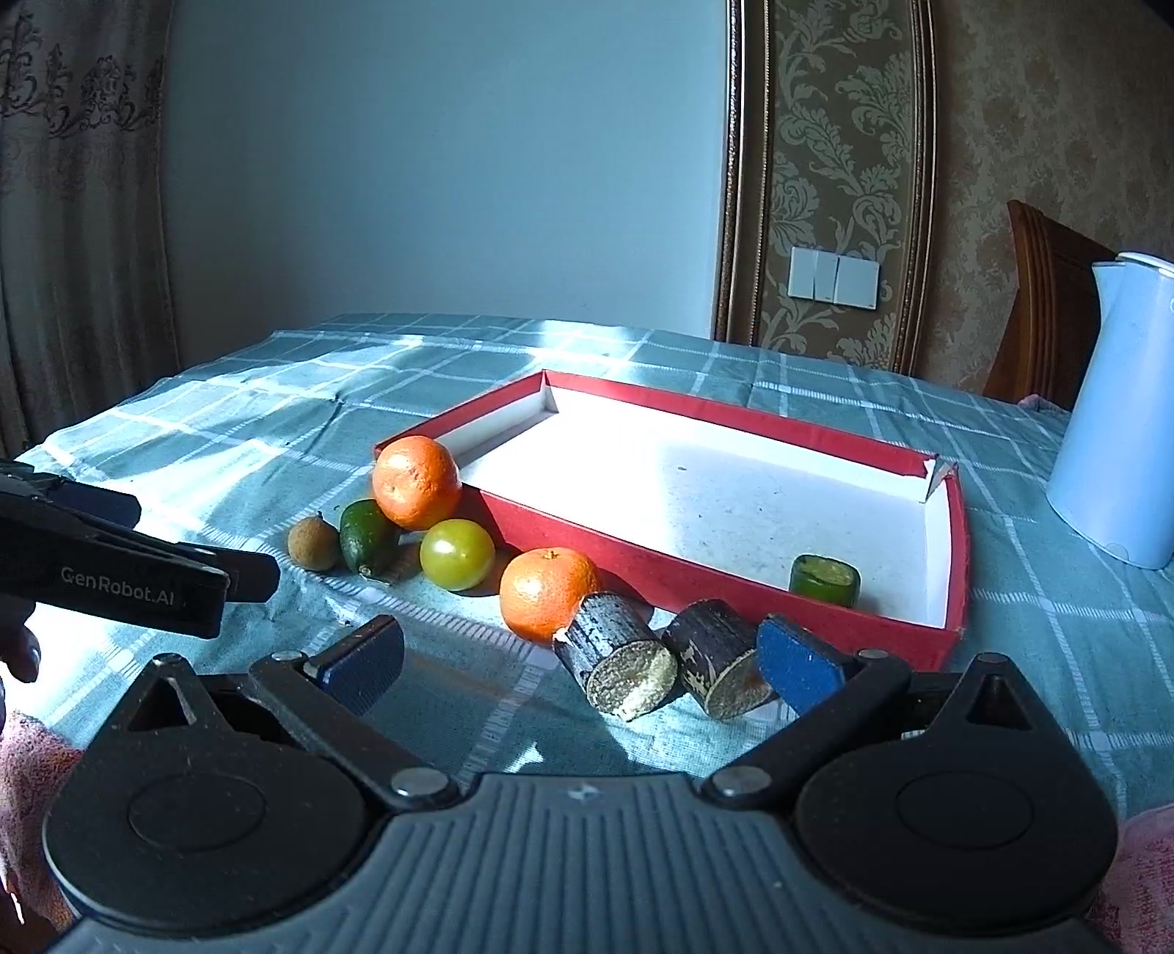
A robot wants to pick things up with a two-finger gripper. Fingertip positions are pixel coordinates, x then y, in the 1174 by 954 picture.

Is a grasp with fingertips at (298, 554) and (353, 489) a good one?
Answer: No

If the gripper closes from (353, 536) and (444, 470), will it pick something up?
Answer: Yes

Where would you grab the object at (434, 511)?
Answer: [[351, 498], [505, 514]]

